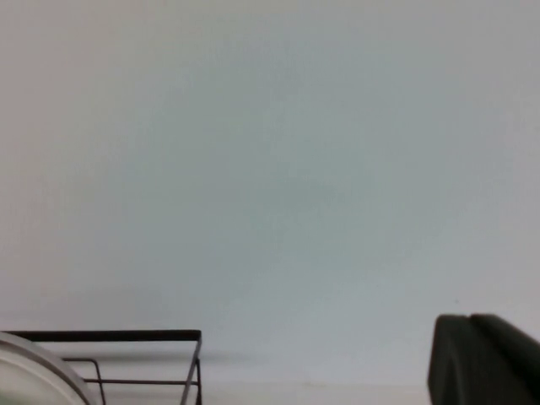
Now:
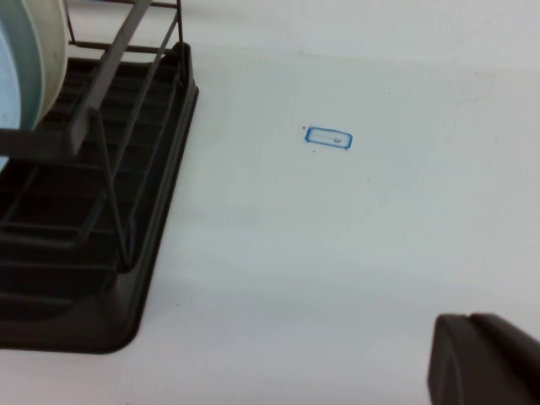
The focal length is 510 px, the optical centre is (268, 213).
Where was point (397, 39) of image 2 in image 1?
[403, 374]
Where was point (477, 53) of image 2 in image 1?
hidden
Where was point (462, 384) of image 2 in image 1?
on the gripper
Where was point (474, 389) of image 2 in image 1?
on the gripper
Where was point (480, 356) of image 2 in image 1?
on the gripper
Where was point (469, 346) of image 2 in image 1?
on the gripper
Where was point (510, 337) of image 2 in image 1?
on the gripper
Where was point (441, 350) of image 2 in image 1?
on the gripper
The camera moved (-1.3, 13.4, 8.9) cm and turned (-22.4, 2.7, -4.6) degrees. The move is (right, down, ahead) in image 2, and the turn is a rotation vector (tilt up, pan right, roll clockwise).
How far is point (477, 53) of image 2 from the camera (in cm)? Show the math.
Same point in image 1: hidden, so can't triangulate
Estimated depth ≈ 53.5 cm
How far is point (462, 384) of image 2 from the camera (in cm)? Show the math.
Same point in image 1: it moves with the camera, so can't triangulate
Estimated depth ≈ 9.1 cm
